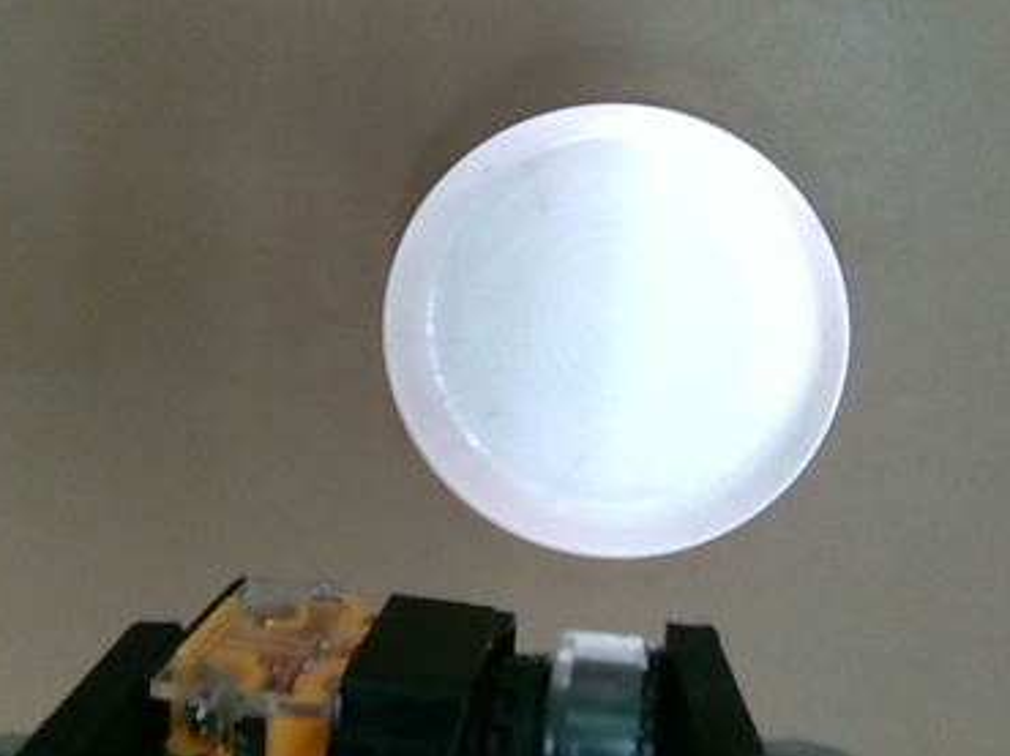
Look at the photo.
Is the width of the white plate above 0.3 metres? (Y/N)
N
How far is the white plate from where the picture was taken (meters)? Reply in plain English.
In this image, the depth of the white plate is roughly 0.44 metres.
